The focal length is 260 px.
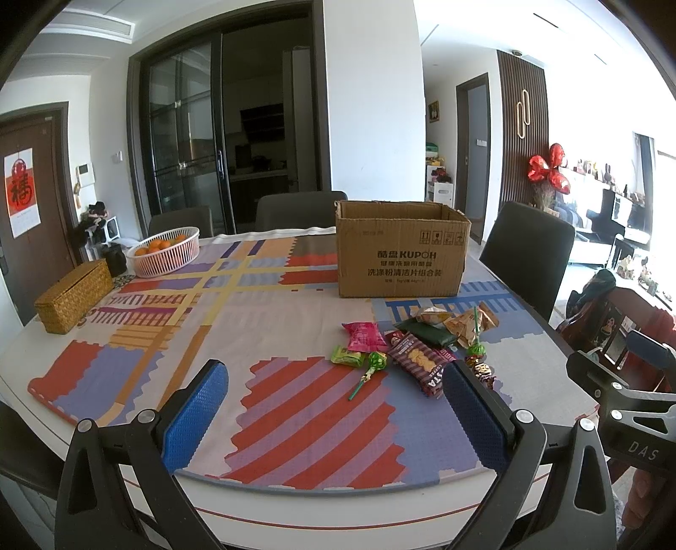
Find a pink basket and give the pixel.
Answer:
(165, 252)

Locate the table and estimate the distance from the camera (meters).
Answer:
(380,504), 0.169 meters

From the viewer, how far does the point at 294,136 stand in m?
1.560

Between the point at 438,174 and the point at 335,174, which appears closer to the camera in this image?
the point at 335,174

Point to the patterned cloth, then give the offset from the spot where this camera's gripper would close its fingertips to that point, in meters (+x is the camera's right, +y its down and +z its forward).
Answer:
(169, 339), offset (-0.286, 0.054, 0.248)

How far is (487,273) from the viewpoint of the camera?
1.778 feet

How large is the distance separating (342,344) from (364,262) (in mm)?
147

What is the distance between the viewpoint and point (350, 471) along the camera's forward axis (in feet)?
0.660

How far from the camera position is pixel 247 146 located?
3233mm

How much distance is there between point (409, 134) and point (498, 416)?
1.655 meters

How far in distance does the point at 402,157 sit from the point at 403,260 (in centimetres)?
127.7

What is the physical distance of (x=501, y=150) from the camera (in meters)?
1.958

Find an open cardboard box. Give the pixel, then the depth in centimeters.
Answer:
(402, 254), 42.2 centimeters

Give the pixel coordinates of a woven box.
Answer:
[74,296]

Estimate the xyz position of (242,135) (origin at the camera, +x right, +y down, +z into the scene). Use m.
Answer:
(-1.331, -2.185, 3.105)

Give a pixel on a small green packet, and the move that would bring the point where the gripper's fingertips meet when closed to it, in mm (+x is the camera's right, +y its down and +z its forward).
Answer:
(347,356), offset (17, 53, 197)

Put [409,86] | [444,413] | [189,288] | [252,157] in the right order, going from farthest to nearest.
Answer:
[252,157] > [409,86] > [189,288] > [444,413]

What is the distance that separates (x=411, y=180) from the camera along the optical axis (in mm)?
1486

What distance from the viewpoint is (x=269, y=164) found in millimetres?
3321

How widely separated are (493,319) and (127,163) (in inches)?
92.71

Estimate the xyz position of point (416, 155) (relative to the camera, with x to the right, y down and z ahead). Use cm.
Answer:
(50.4, -82.0, 140.3)

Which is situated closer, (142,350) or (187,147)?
(142,350)

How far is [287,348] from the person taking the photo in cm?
36.4
